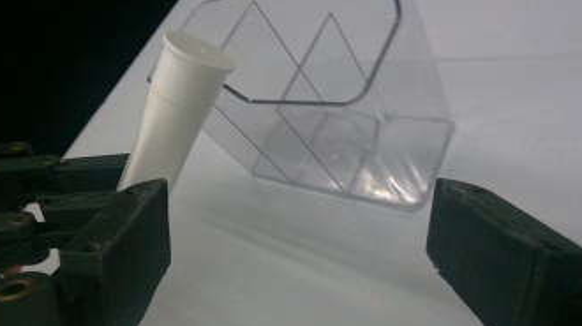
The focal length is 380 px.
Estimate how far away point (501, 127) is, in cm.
19.2
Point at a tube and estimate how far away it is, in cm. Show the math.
Location: (177, 118)
Edges: (145, 107), (201, 127)
Apparent size = √((201 − 145)² + (127 − 107)²) = 59 px
True size ≈ 2.1 cm
Distance from the camera = focal length × true size ÷ apparent size = 380 × 2.1 ÷ 59 = 13.5 cm
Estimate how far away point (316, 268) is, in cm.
20.9
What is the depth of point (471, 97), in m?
0.210
